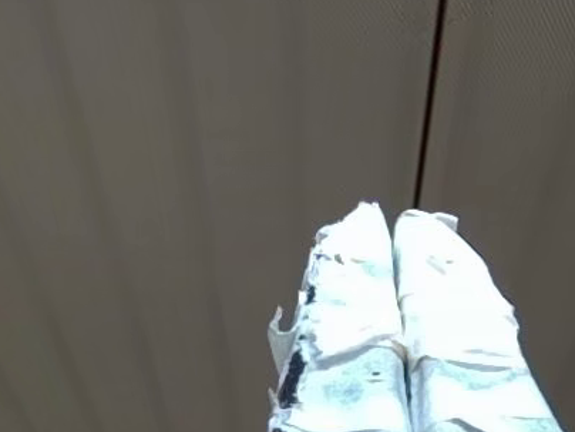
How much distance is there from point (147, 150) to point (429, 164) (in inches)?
4.87

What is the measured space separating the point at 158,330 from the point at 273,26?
22.6cm

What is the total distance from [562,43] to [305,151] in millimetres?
116

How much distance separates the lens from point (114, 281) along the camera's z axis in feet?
1.587

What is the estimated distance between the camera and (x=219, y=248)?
1.512 ft

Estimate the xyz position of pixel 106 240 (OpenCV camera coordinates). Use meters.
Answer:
(-0.088, 0.013, 0.455)

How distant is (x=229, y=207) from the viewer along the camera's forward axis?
437 mm

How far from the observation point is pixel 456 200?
0.430m

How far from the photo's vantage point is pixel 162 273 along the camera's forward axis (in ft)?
1.563

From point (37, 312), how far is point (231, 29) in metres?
0.229

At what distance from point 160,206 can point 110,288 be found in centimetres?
7.6

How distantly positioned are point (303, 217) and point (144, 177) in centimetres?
7.8

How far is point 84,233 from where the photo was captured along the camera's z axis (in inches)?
17.78

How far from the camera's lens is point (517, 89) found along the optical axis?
376 millimetres

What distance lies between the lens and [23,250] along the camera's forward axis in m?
0.462

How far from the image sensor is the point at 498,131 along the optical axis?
1.296 ft

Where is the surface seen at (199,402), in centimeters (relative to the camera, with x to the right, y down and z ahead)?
(-5.6, 12.1, 59.1)

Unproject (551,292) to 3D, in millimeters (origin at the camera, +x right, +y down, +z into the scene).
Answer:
(143, 42, 492)
